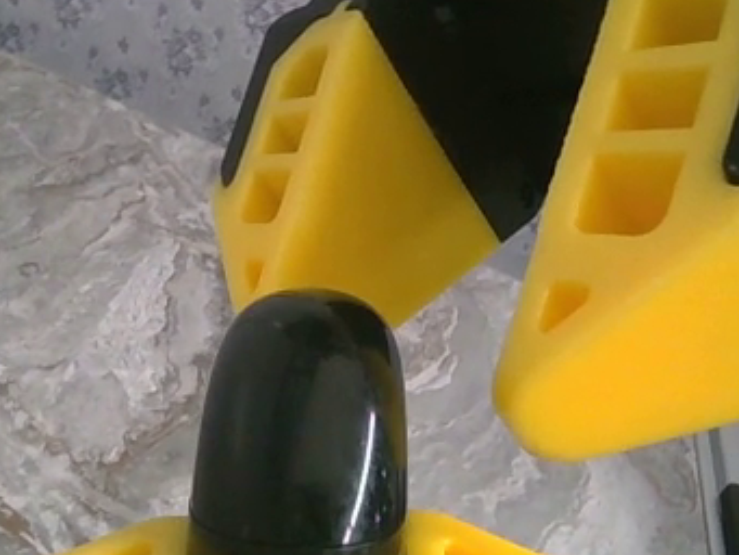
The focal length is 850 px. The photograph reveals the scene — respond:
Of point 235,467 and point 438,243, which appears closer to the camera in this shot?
point 235,467

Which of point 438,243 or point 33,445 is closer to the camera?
point 438,243

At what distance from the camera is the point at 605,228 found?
0.336 feet

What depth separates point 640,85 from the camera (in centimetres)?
10.2

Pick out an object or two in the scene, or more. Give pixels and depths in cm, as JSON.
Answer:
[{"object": "charging case", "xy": [297, 465], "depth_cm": 7.3}]

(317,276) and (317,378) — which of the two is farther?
(317,276)

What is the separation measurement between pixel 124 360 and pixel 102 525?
109mm

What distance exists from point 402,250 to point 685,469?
1.613 ft

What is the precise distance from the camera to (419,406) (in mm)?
535

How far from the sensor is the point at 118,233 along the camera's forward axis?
559 mm

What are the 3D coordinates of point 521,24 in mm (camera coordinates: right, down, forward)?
(27, -46, 157)

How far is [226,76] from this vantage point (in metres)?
0.750

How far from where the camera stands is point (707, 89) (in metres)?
0.095

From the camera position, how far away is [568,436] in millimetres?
101

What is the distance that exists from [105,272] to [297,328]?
471 millimetres

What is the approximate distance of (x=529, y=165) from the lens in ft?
0.594

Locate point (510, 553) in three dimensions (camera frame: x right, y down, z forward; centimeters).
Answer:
(1.3, 2.6, 8.3)

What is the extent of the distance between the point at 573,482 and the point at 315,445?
487 millimetres
